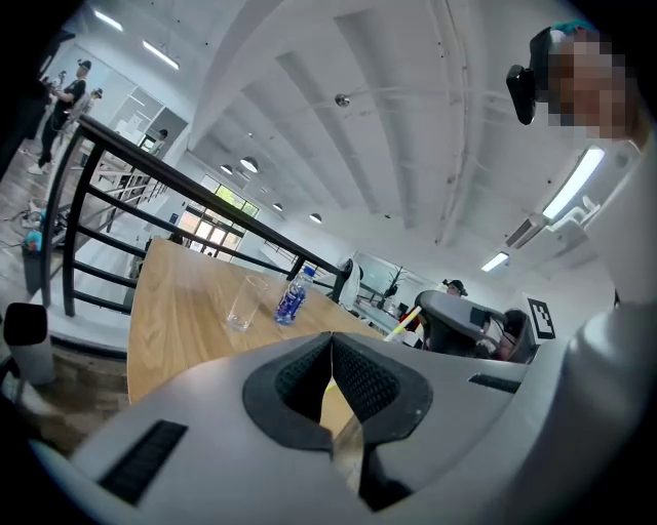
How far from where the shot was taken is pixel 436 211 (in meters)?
3.727

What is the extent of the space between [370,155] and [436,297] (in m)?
4.310

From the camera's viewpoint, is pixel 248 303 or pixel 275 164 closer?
pixel 248 303

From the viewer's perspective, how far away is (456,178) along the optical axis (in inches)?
83.51

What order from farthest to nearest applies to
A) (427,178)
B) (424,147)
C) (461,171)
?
1. (427,178)
2. (424,147)
3. (461,171)

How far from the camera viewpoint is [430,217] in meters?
4.128

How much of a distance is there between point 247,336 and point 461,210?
4.608 m

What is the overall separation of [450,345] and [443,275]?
5666mm

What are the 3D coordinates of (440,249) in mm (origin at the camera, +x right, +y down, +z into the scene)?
(3829, -368, 4663)

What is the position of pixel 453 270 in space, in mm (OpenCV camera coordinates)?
(4085, 326, 4328)

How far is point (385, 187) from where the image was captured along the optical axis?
424.0 cm

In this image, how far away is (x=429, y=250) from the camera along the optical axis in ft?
15.944

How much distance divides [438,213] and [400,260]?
2.118 meters

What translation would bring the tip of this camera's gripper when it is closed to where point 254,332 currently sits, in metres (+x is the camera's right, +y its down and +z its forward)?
(-0.208, 0.139, 0.256)

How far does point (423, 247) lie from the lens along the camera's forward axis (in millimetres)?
4984

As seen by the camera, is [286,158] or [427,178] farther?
[286,158]

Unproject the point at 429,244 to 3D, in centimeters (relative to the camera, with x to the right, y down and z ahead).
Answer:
(351.0, -55.6, 487.9)

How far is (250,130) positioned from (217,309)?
229.12 inches

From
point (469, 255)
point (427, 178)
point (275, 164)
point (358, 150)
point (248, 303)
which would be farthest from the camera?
point (275, 164)

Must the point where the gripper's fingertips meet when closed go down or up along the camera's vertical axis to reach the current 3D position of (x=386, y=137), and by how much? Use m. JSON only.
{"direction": "up", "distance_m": 2.350}

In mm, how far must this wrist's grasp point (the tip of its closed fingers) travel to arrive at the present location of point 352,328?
836

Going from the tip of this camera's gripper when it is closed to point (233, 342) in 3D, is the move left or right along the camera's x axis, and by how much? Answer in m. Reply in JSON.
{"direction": "left", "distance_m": 0.220}

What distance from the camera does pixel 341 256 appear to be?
6488mm

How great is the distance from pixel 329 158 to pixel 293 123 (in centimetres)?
141.1

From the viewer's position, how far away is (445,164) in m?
2.318

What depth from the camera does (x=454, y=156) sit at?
6.587 ft

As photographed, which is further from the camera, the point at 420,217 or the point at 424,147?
the point at 420,217
